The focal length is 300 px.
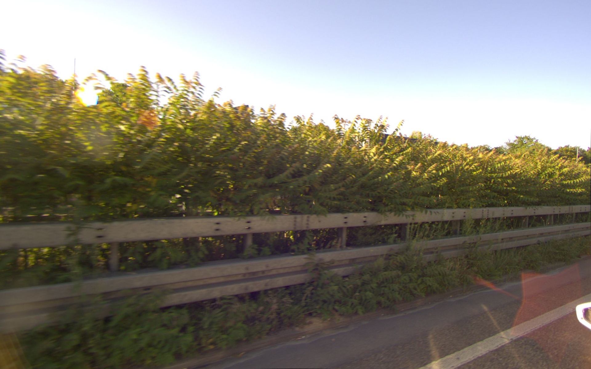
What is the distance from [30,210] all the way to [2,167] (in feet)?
1.20

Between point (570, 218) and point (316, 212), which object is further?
point (570, 218)

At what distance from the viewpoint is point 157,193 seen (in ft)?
9.32

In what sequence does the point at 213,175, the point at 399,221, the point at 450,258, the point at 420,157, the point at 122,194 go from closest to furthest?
the point at 122,194, the point at 213,175, the point at 399,221, the point at 450,258, the point at 420,157

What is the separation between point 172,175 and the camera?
116 inches

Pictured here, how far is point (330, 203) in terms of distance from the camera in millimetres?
3843

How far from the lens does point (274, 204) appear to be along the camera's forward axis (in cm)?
353

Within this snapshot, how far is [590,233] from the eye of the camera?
783 cm

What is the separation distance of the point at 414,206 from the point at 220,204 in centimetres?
330

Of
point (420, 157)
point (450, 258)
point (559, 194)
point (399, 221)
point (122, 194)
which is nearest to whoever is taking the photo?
point (122, 194)

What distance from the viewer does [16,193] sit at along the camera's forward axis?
2.35 m

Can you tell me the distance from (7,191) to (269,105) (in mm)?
3043

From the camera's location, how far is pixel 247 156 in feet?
12.2

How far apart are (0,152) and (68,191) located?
1.77ft

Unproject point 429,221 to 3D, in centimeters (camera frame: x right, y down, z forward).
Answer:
(217, 55, 498)

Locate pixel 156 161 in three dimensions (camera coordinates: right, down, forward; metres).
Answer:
(-1.34, -0.23, 2.87)

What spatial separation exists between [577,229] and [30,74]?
10.9 metres

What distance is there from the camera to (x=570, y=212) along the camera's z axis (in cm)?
777

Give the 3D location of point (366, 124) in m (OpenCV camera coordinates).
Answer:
(1.27, -1.11, 5.60)

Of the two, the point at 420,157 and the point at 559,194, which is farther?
the point at 559,194

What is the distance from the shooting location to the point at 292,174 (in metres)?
3.55

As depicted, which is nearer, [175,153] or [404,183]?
[175,153]

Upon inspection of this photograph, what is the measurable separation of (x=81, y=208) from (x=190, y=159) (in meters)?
1.01
